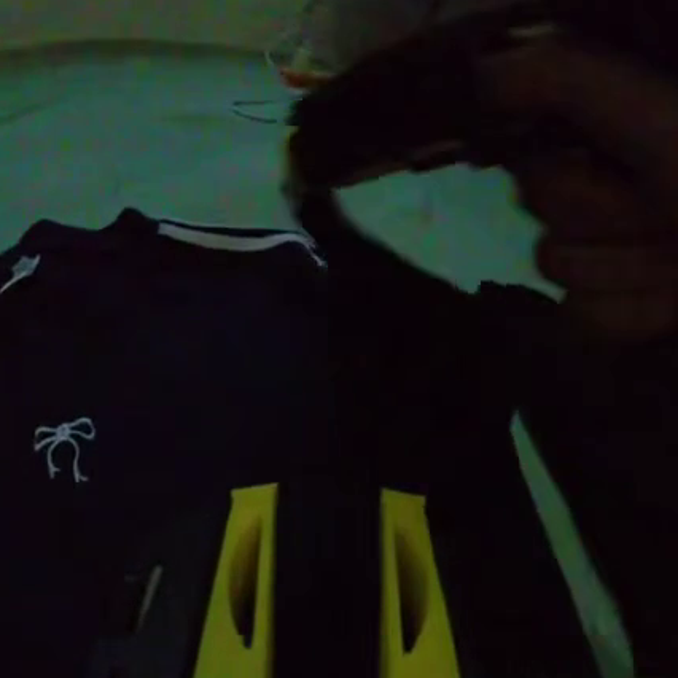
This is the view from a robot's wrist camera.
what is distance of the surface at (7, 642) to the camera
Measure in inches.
About 6.3 in.
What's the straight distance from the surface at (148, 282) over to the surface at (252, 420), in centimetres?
Estimated: 16.3 cm.
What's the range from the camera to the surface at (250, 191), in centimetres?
62.4 cm.
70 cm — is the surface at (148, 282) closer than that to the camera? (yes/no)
Yes
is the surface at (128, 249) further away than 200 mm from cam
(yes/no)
Yes
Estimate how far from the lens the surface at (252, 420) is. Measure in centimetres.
That's 31.5 cm.
